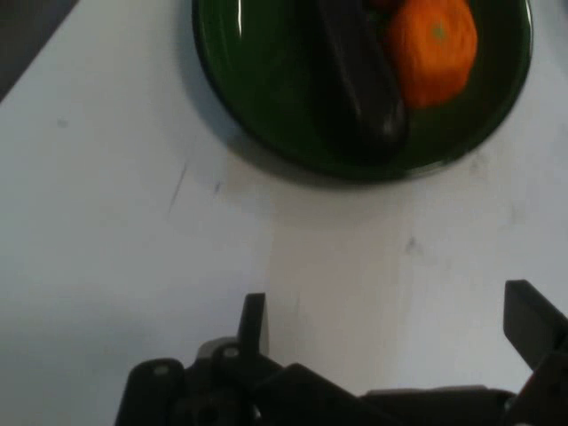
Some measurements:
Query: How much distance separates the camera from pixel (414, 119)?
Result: 36.3 cm
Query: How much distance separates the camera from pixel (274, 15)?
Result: 37.4 cm
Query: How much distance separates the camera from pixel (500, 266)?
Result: 34.6 cm
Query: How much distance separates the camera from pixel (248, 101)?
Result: 35.3 cm
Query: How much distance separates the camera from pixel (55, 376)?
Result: 31.0 cm
